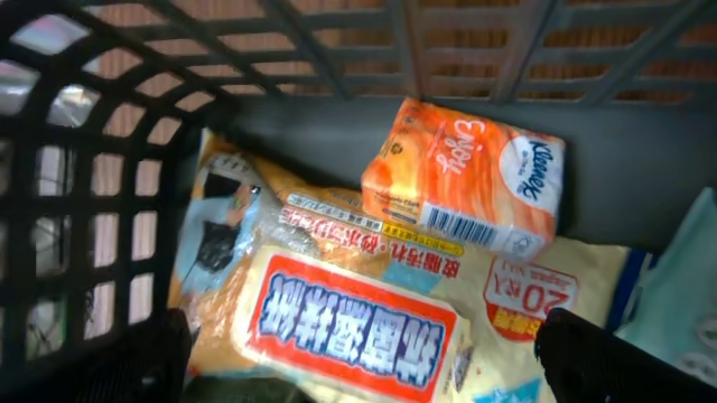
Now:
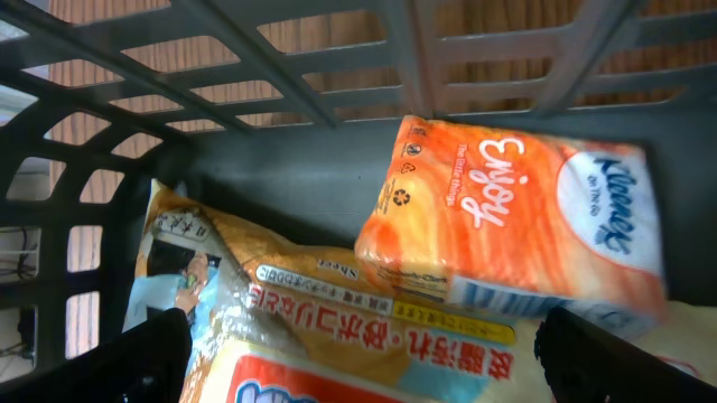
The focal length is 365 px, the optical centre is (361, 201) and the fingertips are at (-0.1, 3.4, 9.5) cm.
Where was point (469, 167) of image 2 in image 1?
[445, 135]
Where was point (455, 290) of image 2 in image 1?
[424, 212]
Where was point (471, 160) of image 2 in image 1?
[447, 131]
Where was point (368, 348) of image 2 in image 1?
[363, 252]
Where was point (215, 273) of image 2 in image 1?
[256, 198]
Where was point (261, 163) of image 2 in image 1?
[288, 123]
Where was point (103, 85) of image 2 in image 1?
[190, 56]
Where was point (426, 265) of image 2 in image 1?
[407, 193]
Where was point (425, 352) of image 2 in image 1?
[401, 257]
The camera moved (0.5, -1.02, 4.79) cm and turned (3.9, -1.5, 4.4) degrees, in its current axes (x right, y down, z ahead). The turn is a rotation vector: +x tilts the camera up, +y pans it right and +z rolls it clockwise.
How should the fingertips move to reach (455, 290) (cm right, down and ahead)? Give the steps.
In image 1: (424, 212)
Lens distortion: small
With the camera's turn undone = (424, 212) rotated by (-3.9, 1.5, -4.4) degrees = (436, 232)
Shift in y = 232 - 290 = -58 px
Pixels from centre = 232 - 201 = 31 px
Depth = (focal length * move down - pixels from centre * move ahead) / shift = (365 * (-1.02) - 31 * 4.79) / (-58) = (-372.3 - 148.49) / (-58) = -520.79 / (-58) = 9.0 cm
Right of the camera = (x - centre x) * depth / focal length = (455 - 361) * 9.0 / 365 = 2.3 cm
Down from the camera = (y - centre y) * depth / focal length = (290 - 201) * 9.0 / 365 = 2.2 cm
From the fingertips = (right, down, depth) - fingertips = (2.3, 2.2, 9.0) - (-0.1, 3.4, 9.5) = (2.4, -1.2, -0.5) cm
If I closed now, would that point be between the fingertips? maybe
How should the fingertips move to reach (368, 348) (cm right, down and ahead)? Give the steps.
In image 1: (363, 252)
Lens distortion: small
With the camera's turn undone = (363, 252) rotated by (-3.9, 1.5, -4.4) degrees = (378, 277)
Shift in y = 277 - 348 = -71 px
Pixels from centre = 277 - 201 = 76 px
Depth = (focal length * move down - pixels from centre * move ahead) / shift = (365 * (-1.02) - 76 * 4.79) / (-71) = (-372.3 - 364.04) / (-71) = -736.34 / (-71) = 10.4 cm
Right of the camera = (x - centre x) * depth / focal length = (368 - 361) * 10.4 / 365 = 0.2 cm
Down from the camera = (y - centre y) * depth / focal length = (348 - 201) * 10.4 / 365 = 4.2 cm
From the fingertips = (right, down, depth) - fingertips = (0.2, 4.2, 10.4) - (-0.1, 3.4, 9.5) = (0.3, 0.8, 0.9) cm
If I closed now, would that point be between the fingertips? maybe
